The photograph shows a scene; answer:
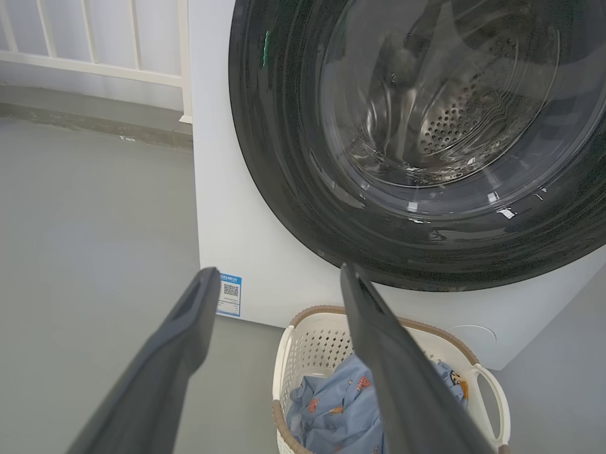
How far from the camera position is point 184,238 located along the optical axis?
2.488ft

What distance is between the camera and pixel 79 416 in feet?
1.379

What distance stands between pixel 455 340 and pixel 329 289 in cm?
19.7

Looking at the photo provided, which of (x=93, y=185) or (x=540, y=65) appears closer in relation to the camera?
(x=540, y=65)

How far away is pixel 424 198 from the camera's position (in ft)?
1.364

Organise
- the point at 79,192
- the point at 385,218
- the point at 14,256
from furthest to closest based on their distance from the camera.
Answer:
the point at 79,192
the point at 14,256
the point at 385,218

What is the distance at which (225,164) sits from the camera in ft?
1.272

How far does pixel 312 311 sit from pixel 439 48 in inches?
14.68

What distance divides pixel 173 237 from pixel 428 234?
59.2cm

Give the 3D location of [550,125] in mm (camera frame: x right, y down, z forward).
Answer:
(272, -112, 346)

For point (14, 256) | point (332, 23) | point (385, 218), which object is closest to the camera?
point (332, 23)

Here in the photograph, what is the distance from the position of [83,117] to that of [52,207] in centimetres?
50.3

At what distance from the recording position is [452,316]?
0.509 m

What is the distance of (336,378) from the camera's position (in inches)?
16.97

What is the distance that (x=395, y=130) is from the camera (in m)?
0.381

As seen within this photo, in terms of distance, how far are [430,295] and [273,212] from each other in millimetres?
272

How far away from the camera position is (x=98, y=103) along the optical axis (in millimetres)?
1179

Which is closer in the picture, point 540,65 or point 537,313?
point 540,65

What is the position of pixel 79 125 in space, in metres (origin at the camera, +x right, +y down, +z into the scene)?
(-0.837, -0.382, 1.115)

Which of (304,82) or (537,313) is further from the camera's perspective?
(537,313)

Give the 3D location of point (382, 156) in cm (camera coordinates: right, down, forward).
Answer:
(9.9, -8.9, 39.8)

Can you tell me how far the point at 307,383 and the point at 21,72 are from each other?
5.141 feet

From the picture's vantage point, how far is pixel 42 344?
49.0cm
